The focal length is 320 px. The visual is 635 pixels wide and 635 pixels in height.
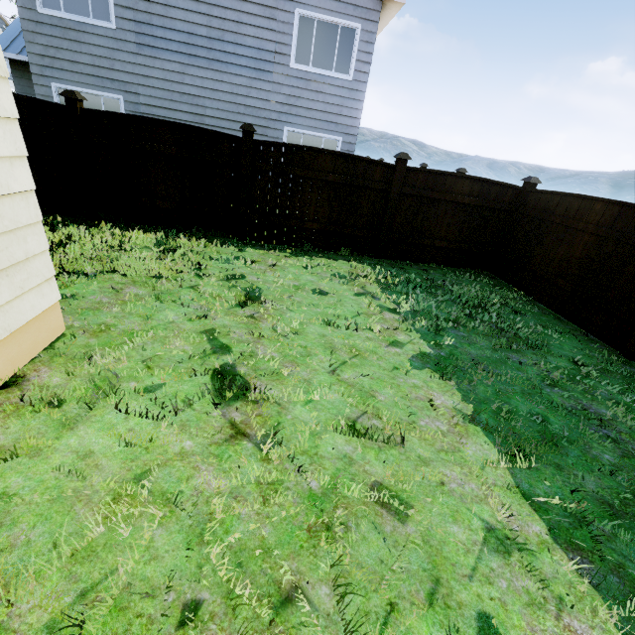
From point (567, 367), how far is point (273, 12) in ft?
38.5

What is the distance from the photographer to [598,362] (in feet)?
14.8

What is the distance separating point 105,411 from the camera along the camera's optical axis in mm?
2430

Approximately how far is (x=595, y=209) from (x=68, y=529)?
7838 mm

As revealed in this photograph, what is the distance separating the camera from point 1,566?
1.48 metres

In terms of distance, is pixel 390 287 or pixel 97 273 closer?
pixel 97 273

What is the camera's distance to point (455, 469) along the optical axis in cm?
246

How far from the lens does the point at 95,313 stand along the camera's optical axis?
3.60 meters

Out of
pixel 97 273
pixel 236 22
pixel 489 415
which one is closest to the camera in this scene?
pixel 489 415

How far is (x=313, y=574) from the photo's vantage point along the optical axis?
5.59 ft

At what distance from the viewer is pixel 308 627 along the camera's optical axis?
147 cm

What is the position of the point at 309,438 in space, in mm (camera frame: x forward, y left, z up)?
(2512, 67, -954)

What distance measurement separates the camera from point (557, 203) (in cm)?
628

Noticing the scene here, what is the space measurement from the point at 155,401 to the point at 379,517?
1884mm

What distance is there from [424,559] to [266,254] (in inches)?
220

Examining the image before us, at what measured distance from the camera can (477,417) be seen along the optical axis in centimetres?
305

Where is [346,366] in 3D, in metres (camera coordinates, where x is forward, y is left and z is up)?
(3.45, -0.32, -0.53)

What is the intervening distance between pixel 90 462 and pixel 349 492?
1698 mm

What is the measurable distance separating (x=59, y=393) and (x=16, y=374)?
1.63 feet

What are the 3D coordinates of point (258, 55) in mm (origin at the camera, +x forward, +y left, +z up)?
(9680, 1800, 8001)

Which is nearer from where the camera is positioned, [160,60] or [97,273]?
[97,273]

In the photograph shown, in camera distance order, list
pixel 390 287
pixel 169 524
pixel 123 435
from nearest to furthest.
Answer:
pixel 169 524
pixel 123 435
pixel 390 287

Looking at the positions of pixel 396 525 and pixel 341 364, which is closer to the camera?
pixel 396 525
